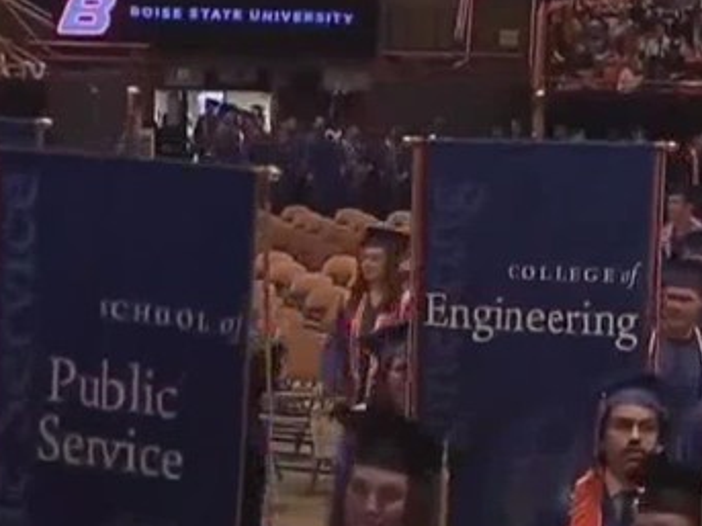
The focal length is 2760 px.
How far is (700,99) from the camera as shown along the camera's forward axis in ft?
108

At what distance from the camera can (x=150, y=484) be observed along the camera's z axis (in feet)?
19.9

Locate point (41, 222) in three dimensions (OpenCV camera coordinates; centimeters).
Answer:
(-68, -9, 621)

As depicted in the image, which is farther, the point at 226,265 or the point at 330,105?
the point at 330,105

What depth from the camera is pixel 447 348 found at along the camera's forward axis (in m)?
8.37

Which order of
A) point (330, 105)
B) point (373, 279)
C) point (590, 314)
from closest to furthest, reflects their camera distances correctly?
point (590, 314) < point (373, 279) < point (330, 105)

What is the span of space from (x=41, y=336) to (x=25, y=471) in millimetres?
311

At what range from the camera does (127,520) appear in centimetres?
613

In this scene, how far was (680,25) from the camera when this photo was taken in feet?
121

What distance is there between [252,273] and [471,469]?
2.68m

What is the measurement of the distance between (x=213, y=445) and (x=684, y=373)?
455 cm

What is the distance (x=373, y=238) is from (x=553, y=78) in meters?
21.4

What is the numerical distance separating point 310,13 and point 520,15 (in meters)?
5.34

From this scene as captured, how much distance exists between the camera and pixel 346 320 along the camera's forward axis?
1342 centimetres

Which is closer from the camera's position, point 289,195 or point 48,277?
point 48,277

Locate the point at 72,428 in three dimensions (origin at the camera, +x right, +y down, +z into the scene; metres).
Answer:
(-0.61, 0.37, 6.18)

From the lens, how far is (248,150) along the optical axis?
30507 millimetres

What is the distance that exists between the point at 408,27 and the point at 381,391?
24978mm

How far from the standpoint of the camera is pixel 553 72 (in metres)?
34.3

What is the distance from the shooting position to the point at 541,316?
8281mm

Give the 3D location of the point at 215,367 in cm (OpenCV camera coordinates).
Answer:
(-29, 22, 596)

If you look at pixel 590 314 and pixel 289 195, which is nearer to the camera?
pixel 590 314

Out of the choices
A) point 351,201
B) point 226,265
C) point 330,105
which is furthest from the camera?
point 330,105
